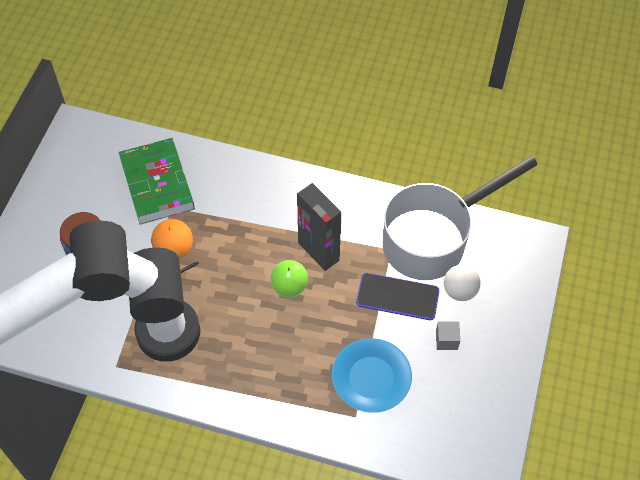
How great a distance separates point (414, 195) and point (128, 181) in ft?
1.924

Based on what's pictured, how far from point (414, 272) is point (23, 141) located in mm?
847

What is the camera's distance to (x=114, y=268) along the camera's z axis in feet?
5.238

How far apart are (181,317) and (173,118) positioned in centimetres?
163.0

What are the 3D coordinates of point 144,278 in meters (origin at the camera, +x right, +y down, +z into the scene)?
(-0.295, 0.065, 1.679)

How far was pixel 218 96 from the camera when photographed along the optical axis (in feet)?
11.156

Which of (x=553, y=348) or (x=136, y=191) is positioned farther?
(x=553, y=348)

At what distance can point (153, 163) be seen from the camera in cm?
207.9

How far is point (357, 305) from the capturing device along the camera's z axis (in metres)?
1.942

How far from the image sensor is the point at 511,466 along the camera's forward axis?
178.2 cm

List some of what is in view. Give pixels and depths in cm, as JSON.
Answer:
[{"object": "box", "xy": [319, 226], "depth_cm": 186.3}, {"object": "block", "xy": [447, 335], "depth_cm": 186.8}]

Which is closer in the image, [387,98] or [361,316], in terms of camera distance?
[361,316]

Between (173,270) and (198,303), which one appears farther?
(198,303)

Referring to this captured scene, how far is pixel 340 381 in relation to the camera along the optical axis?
1.850 m

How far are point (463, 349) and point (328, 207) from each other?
37.5 cm

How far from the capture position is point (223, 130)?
10.914 feet

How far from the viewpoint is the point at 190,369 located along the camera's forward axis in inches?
73.76

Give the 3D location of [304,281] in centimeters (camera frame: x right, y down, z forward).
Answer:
(-3.0, 8.0, 191.6)
